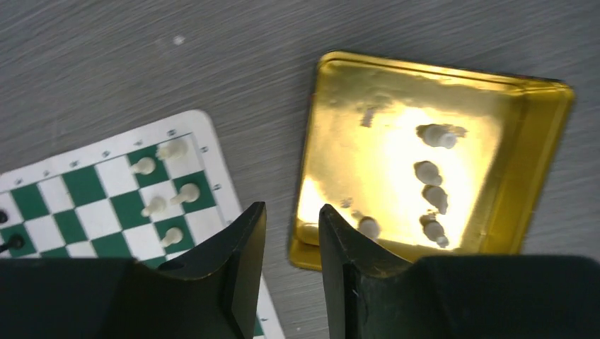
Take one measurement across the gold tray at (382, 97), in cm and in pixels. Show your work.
True size ≈ 17.9 cm
Edge pixels: (303, 157), (539, 189)
Size in pixels = √((539 - 303)² + (189 - 157)²) = 238 px
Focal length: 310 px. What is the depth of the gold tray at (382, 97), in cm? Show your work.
Distance = focal length × true size / size in pixels = 310 × 17.9 / 238 = 23.3 cm
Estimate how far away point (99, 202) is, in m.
0.313
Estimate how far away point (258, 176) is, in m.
0.289
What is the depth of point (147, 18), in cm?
27.1
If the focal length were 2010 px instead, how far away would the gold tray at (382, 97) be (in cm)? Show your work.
Distance = focal length × true size / size in pixels = 2010 × 17.9 / 238 = 151.2 cm
